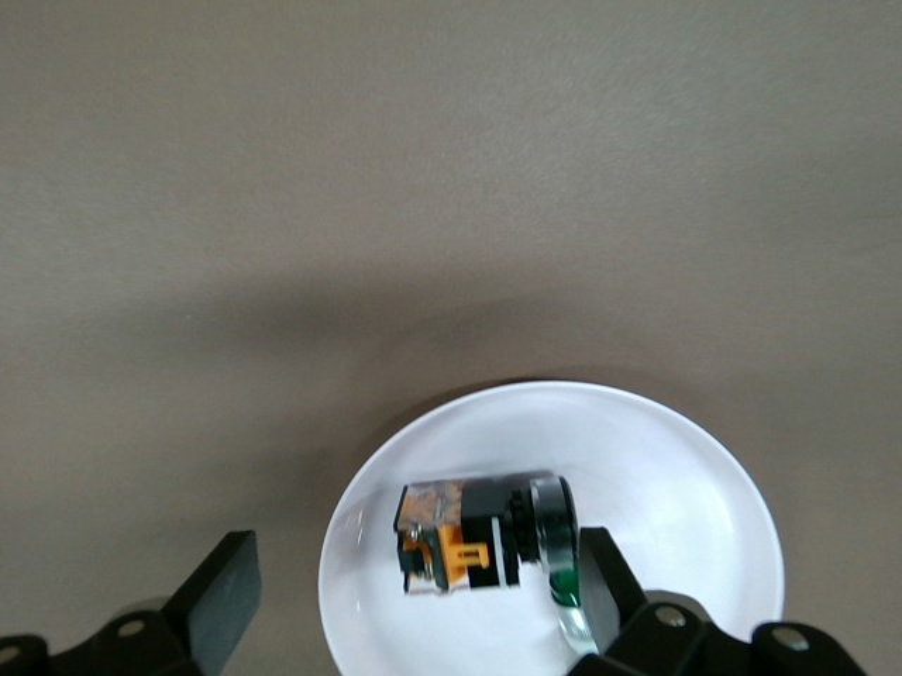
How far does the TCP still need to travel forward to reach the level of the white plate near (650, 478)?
5.4 cm ahead.

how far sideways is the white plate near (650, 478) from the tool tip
Around 9.0 cm right.

